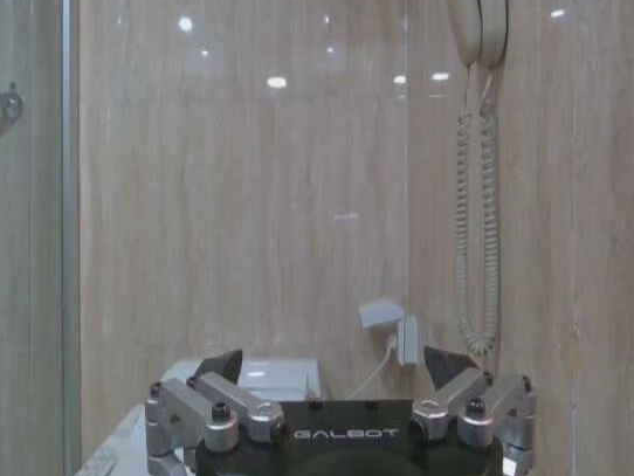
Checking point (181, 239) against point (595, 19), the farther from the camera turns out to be point (181, 239).
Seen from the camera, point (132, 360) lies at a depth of 116.6 cm.
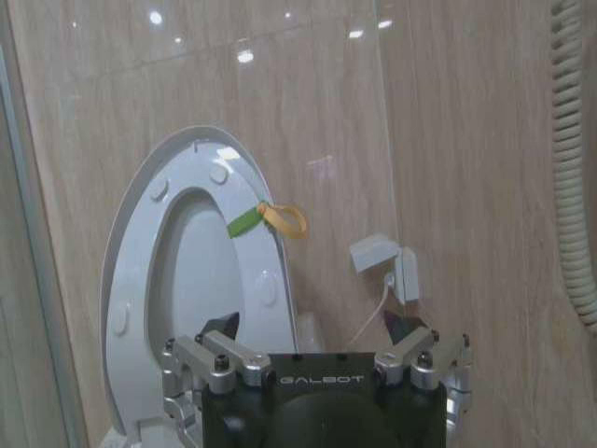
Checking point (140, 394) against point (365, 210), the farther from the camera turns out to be point (365, 210).
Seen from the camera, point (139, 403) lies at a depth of 54.7 cm.
